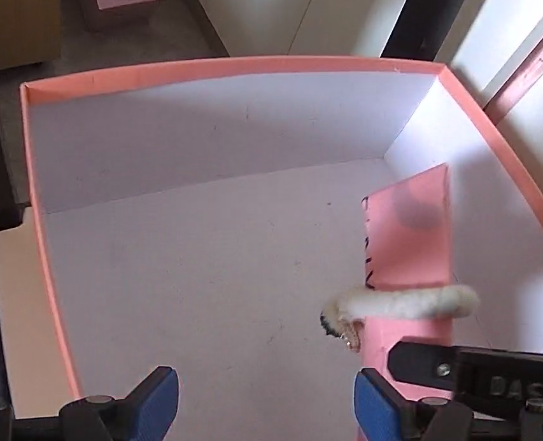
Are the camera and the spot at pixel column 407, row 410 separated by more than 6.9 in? No.
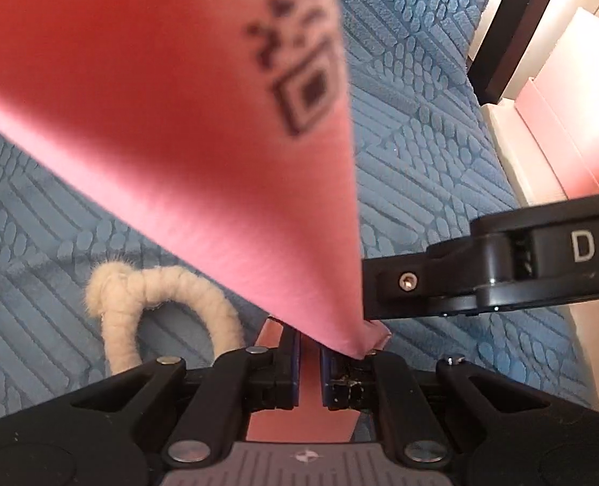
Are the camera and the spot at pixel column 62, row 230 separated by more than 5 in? Yes.
